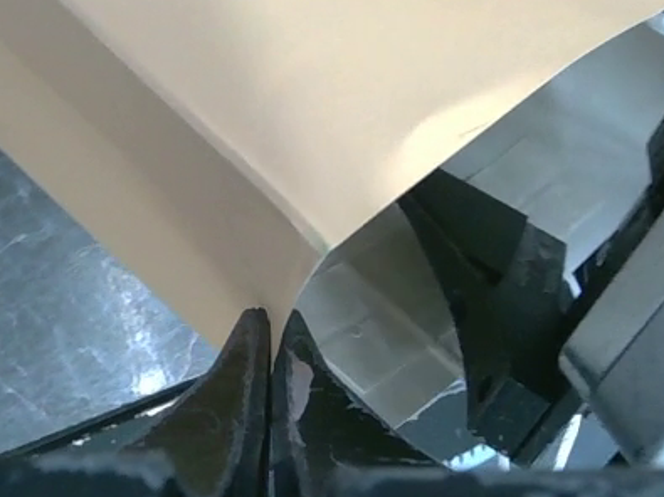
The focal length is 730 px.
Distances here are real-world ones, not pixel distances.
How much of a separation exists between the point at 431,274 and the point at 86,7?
14.5cm

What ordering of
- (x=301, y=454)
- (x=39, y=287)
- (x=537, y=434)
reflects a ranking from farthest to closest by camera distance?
(x=39, y=287) > (x=537, y=434) > (x=301, y=454)

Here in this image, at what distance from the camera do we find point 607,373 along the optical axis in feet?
0.36

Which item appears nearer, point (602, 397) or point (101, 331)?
point (602, 397)

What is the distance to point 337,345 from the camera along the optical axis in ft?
0.74

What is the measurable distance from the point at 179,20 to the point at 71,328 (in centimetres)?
25.4

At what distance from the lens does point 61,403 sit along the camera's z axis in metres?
0.35

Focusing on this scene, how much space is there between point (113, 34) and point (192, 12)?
0.048 ft

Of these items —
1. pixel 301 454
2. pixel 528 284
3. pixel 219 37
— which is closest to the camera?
pixel 301 454

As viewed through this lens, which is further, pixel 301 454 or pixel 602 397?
pixel 602 397

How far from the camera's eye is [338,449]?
0.08 metres

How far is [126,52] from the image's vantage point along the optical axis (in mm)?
125

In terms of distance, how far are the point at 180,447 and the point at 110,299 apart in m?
0.29

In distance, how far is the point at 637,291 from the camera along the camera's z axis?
0.356 ft

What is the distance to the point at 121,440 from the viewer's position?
14.44 inches

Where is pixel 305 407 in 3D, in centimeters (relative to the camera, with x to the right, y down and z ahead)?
(-0.4, 2.0, 9.3)

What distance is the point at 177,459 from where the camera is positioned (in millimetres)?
75

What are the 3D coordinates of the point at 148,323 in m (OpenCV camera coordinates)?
(-0.095, 0.038, 0.369)

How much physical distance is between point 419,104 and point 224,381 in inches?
2.22

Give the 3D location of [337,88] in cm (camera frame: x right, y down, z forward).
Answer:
(0.1, -2.7, 12.4)

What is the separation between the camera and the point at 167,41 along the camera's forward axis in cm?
12.6

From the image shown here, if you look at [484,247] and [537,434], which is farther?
[484,247]

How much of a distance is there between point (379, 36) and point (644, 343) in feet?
0.22
